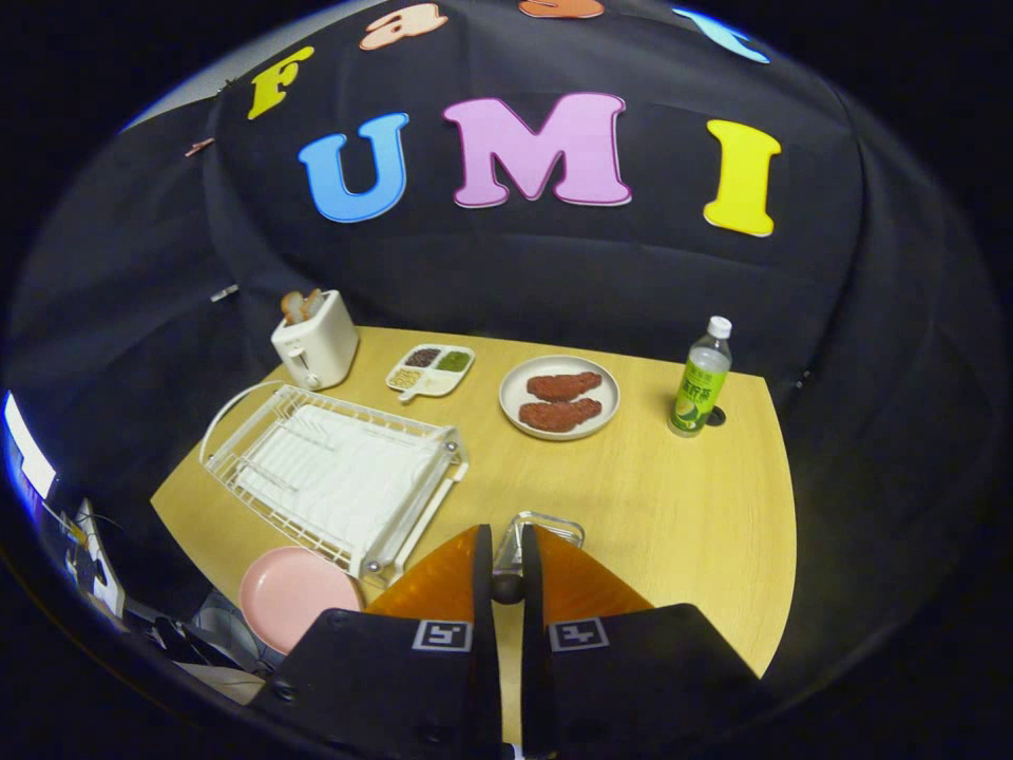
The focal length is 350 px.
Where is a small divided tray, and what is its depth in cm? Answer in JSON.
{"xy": [431, 369], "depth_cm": 66.1}
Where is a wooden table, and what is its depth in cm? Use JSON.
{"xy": [661, 507], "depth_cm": 40.5}
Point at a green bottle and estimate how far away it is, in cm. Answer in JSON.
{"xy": [701, 380], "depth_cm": 41.9}
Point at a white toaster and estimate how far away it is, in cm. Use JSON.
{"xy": [314, 341], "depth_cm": 58.8}
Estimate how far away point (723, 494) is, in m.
0.40
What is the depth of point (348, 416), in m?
0.58
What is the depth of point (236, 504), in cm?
43.7
